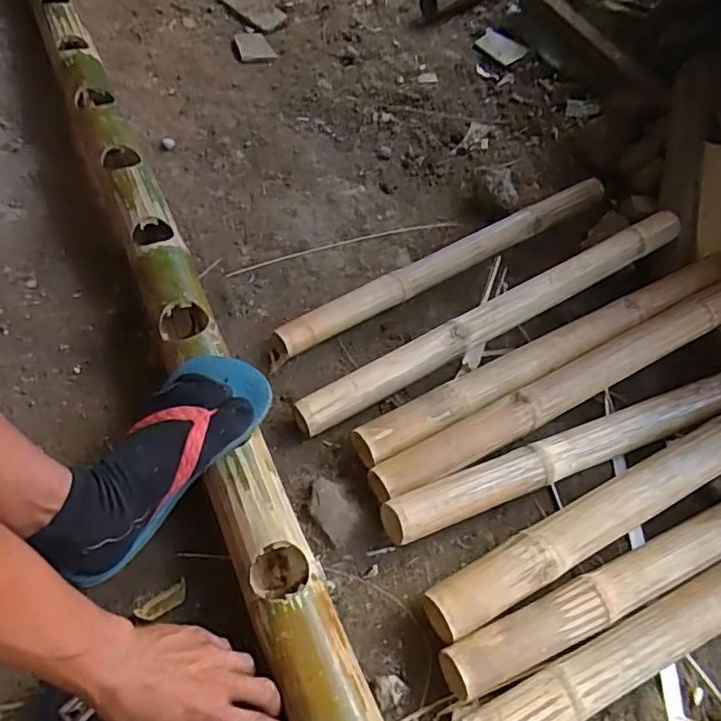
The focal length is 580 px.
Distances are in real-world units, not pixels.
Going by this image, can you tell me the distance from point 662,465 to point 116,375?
0.65 metres

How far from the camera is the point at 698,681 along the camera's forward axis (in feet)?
1.96

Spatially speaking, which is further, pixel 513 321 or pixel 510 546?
pixel 513 321

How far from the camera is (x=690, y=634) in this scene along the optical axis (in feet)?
1.85

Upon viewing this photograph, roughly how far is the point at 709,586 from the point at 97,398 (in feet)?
2.29

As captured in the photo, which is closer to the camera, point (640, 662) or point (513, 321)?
point (640, 662)

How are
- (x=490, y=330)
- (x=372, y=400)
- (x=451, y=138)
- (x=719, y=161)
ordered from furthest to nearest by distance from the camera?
(x=451, y=138)
(x=719, y=161)
(x=490, y=330)
(x=372, y=400)

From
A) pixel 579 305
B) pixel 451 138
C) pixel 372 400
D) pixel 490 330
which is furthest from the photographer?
pixel 451 138

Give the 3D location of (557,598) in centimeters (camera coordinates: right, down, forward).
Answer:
(19.3, 23.3, 57.0)

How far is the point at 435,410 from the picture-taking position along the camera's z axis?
672 mm

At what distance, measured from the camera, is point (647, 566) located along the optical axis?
0.60 meters

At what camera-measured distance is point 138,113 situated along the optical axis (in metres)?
1.10

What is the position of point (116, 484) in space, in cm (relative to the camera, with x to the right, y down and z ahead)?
(-21.8, 11.1, 52.1)

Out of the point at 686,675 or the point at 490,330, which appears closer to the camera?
the point at 686,675

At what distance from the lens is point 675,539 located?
25.06 inches

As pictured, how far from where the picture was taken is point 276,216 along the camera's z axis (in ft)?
3.04

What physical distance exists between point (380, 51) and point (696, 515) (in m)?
1.19

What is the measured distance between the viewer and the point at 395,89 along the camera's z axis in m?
1.27

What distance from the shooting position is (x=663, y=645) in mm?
553

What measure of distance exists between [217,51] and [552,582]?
3.971ft

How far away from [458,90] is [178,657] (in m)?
1.25

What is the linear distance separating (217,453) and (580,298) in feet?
1.99

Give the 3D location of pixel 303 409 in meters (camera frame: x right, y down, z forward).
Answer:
(-0.065, 0.056, 0.669)
